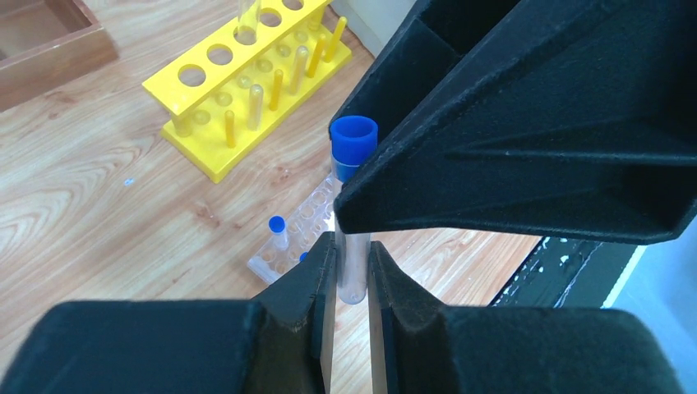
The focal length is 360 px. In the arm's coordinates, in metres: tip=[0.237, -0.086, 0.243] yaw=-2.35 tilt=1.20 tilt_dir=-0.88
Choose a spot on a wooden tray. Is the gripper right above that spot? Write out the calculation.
Wooden tray: at (57, 45)
Spot straight below the gripper: (353, 244)
Gap right in the picture ≈ -0.231 m
Gap up in the picture ≈ 0.192 m
Picture right, in the arm's axes = (cos(yaw), sin(yaw)) = (cos(-2.35), sin(-2.35)) = (-0.703, -0.711)
Picture up, in the arm's axes = (-sin(yaw), cos(yaw)) = (0.711, -0.703)
Move = gap right · picture right + gap up · picture up = -0.231 · (-0.703, -0.711) + 0.192 · (0.711, -0.703) = (0.299, 0.029) m
New position = tip + move = (0.237, -0.086) + (0.299, 0.029) = (0.536, -0.057) m
Length of the move = √(0.299² + 0.029²) = 0.300 m
Lined up (within 0.02 m)? 0.300 ≥ 0.02, so no
